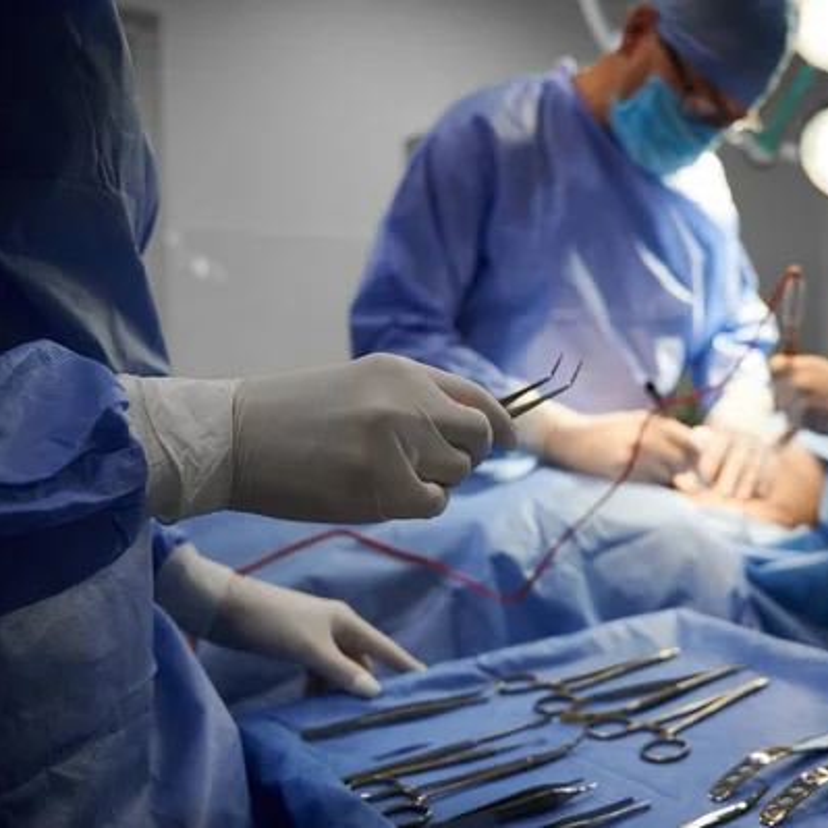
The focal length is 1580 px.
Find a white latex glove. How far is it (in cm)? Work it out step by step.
Pixel: (316, 443)
Endpoints: (146, 447), (515, 434)
Size in pixels = √((515 − 146)² + (447 − 434)²) = 369 px
Physical size ≈ 21.1 cm
Depth = focal length × physical size ÷ size in pixels = 1580 × 21.1 ÷ 369 = 90.3 cm
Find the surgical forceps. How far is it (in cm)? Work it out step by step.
Pixel: (440, 754)
Endpoints: (343, 781), (550, 721)
Size in pixels = √((550 − 343)² + (781 − 721)²) = 216 px
Physical size ≈ 13.8 cm
Depth = focal length × physical size ÷ size in pixels = 1580 × 13.8 ÷ 216 = 100.9 cm
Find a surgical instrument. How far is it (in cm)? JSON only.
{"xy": [816, 743], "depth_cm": 103.9}
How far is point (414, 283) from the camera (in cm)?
151.3
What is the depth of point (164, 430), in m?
0.878
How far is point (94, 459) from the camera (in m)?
0.829
